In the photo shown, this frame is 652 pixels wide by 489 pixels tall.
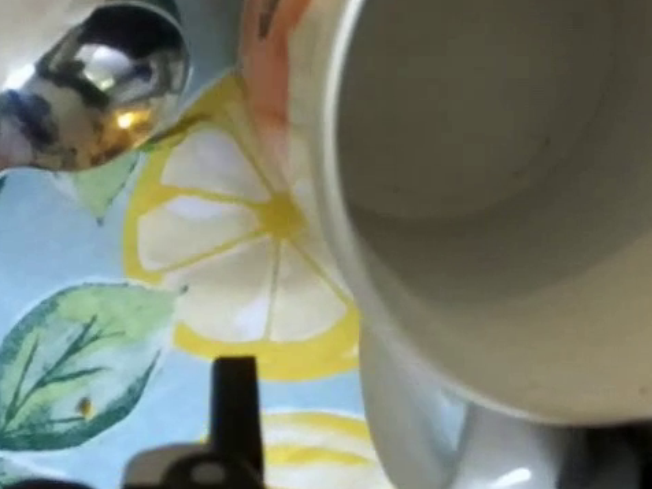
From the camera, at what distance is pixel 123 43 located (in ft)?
0.607

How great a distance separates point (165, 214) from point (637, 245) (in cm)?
9.8

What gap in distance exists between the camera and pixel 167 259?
0.222 meters

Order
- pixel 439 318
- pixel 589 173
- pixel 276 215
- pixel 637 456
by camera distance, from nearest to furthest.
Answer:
1. pixel 637 456
2. pixel 439 318
3. pixel 589 173
4. pixel 276 215

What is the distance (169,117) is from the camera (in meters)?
0.213

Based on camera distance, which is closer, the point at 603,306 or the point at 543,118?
the point at 603,306

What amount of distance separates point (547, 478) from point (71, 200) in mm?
113

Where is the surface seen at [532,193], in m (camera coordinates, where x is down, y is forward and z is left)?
(-0.010, 0.212, -0.042)

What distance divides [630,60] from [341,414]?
0.102m

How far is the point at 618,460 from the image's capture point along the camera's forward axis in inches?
5.55

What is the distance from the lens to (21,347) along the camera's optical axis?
0.727 feet

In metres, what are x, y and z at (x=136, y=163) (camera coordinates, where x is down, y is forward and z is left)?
(-0.017, 0.215, 0.041)

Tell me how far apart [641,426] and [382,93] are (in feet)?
0.306

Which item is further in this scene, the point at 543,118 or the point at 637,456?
the point at 543,118

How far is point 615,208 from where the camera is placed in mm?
187

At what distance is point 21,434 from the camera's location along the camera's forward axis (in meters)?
0.227

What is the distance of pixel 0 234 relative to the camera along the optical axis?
213 millimetres

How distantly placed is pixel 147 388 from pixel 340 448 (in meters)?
0.050

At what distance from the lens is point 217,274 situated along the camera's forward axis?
22.6cm

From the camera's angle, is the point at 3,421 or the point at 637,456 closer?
the point at 637,456

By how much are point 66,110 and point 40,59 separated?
0.012 metres

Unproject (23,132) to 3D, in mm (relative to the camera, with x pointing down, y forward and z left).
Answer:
(-22, 194, 60)

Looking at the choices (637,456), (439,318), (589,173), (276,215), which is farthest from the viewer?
(276,215)
